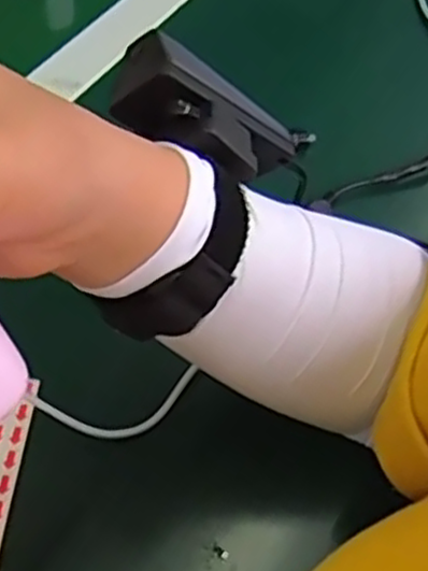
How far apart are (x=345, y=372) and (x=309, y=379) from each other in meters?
0.01

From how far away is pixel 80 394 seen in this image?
1.220ft

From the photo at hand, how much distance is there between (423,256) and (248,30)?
0.28 meters

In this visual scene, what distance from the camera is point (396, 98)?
21.90 inches

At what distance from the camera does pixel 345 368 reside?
0.32 metres

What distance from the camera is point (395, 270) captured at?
1.079ft

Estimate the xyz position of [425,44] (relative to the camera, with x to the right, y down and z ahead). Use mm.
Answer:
(156, -178, 574)

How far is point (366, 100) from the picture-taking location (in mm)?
564

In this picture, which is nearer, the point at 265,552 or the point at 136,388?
the point at 136,388

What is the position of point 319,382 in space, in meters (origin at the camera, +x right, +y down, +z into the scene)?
(0.043, 0.039, 0.322)

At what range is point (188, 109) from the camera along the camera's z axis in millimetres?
269

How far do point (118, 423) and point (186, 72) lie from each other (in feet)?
0.59

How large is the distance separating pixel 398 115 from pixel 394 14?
98 millimetres

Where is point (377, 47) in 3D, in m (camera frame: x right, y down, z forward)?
(0.120, -0.174, 0.566)

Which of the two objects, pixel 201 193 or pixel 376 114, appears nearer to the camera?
pixel 201 193

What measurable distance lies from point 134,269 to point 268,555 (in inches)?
9.42

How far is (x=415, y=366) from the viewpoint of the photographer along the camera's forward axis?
304 mm

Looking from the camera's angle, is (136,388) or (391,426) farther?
(136,388)

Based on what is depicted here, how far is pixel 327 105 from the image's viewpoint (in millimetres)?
577

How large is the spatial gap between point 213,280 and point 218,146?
47 mm

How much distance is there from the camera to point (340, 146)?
0.59m

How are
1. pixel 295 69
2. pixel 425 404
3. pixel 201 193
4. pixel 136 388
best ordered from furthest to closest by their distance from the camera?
pixel 295 69, pixel 136 388, pixel 425 404, pixel 201 193

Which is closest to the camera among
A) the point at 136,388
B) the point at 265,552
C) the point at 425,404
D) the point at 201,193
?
the point at 201,193
